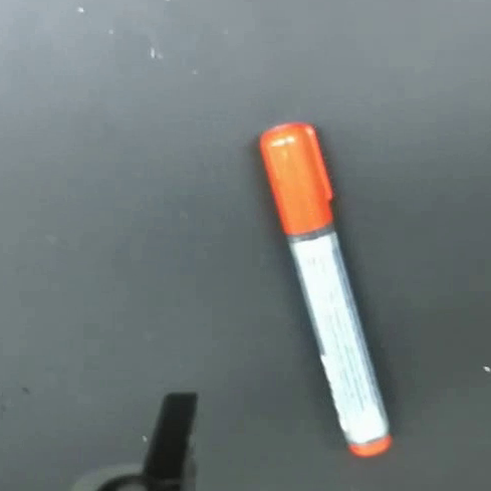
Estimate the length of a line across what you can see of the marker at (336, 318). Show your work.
Physical size: about 13.3 cm
Endpoints: (284, 124), (373, 454)
Apparent size = sqrt((373 - 284)^2 + (454 - 124)^2) = 342 px
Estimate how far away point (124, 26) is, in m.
0.252
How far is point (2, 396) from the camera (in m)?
0.303
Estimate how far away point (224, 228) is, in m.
0.277
